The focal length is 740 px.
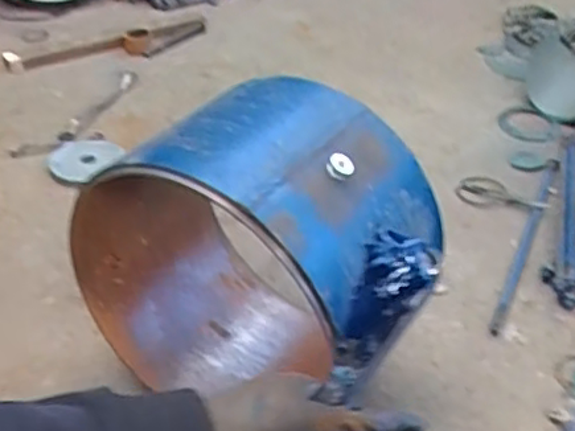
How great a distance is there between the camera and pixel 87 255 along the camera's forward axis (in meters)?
0.924

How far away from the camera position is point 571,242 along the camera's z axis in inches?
54.29

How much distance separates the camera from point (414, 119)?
5.450 ft

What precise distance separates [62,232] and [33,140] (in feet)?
1.044

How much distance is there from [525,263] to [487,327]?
0.631 ft

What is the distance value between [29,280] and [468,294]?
71.7cm

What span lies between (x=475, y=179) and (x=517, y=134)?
0.732 ft

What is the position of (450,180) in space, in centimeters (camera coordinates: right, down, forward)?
(33.1, -7.1, 149.8)

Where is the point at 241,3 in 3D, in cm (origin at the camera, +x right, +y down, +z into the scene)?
(-14.4, -66.2, 229.9)

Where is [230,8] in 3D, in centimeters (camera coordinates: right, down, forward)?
(-17.5, -63.6, 226.4)

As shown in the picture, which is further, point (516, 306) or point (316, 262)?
point (516, 306)

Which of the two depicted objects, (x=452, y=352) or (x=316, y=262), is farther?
(x=452, y=352)

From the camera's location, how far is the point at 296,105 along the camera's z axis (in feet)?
3.032

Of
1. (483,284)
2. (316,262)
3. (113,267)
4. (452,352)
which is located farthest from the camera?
(483,284)

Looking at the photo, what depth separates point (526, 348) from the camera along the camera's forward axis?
3.764 ft

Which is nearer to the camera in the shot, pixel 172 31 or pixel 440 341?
pixel 440 341

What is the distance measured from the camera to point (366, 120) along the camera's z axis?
2.982ft

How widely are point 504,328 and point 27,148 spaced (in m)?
0.963

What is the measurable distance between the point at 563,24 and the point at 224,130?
5.263 ft

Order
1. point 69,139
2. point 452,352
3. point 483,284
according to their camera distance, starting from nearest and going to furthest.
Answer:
point 452,352 → point 483,284 → point 69,139

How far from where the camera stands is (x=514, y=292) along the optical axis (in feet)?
4.132

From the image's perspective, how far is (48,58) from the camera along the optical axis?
173.1 centimetres

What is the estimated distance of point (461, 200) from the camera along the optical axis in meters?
1.458
